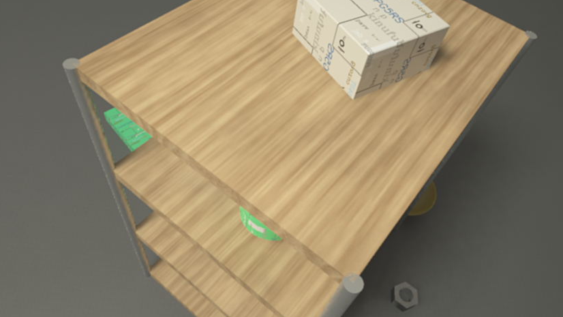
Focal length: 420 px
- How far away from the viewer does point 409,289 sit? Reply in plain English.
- 70.1 cm.
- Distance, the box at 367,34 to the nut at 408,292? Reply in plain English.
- Roughly 52.1 cm in a straight line.
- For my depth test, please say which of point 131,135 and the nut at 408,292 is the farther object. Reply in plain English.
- The more distant is point 131,135.
